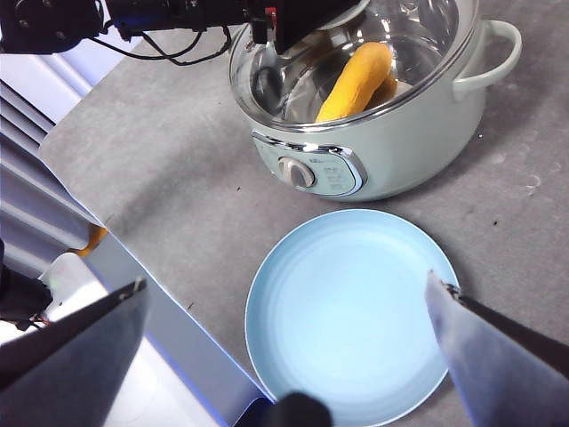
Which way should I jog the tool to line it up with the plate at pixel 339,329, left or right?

To bring the tool in line with the plate at pixel 339,329, nudge it right.

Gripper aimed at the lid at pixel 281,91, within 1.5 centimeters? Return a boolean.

False

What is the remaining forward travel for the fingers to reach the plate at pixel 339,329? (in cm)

Depth-wise, along the approach, the plate at pixel 339,329 lies in front of the fingers by 19.5 centimeters.

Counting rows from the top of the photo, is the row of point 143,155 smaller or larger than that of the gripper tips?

The row number is smaller for point 143,155.

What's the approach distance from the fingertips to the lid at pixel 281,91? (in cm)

For the fingertips to be even with the lid at pixel 281,91, the arm must advance 38.1 centimeters.

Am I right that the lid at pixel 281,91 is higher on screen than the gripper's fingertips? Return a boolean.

True.

